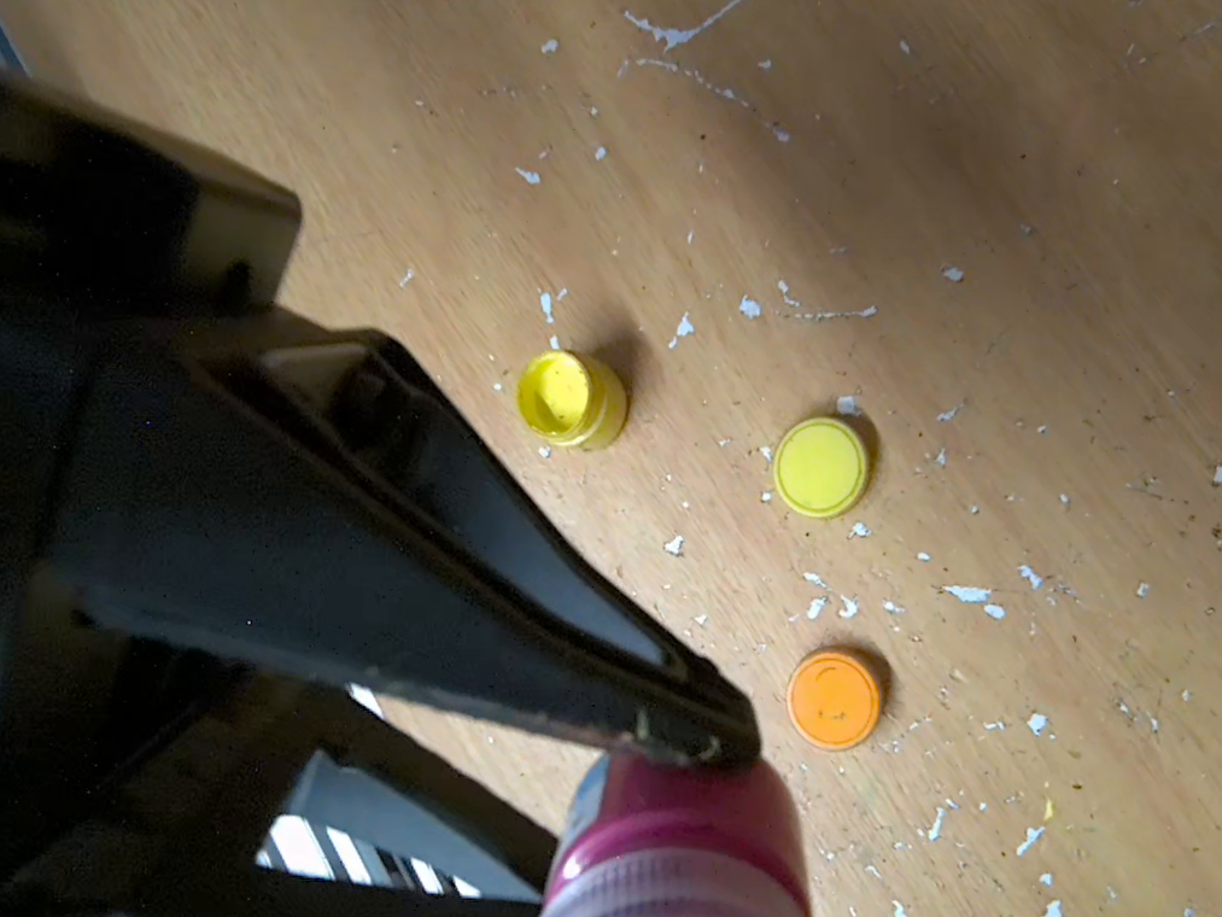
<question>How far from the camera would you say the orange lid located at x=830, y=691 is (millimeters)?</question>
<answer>About 282 mm</answer>
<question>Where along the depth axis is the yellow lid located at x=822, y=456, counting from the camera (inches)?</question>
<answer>About 11.0 in</answer>
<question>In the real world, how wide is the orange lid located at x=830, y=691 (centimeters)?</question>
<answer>About 3.2 cm</answer>
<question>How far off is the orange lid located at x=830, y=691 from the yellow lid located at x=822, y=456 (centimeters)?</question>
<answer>About 7.6 cm</answer>
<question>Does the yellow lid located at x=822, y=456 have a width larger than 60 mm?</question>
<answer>No</answer>
